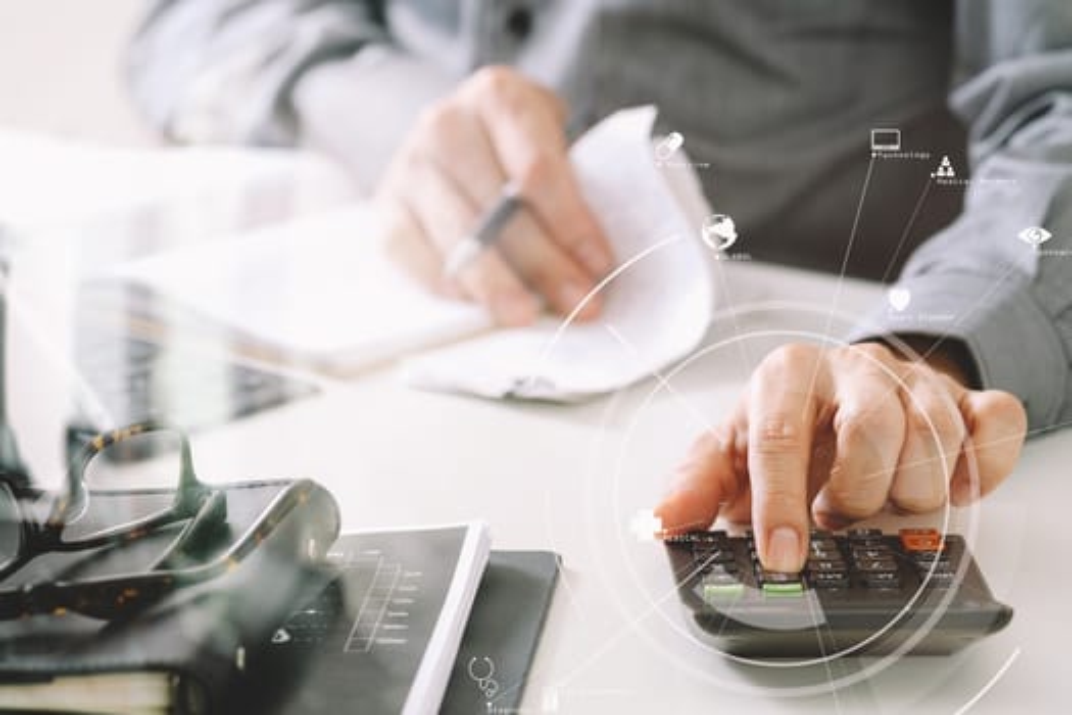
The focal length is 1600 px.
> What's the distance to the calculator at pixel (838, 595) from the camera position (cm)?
I'd say 60.1 centimeters.
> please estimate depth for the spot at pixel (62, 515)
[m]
Somewhere near 0.629 meters.
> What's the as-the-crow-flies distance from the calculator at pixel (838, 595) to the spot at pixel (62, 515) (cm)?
Around 30.3 centimeters, point to point.
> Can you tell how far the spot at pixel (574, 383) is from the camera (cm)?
About 74.4 centimeters.
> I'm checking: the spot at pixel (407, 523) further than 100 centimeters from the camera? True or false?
false
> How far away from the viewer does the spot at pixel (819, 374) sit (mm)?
633 millimeters, roughly.
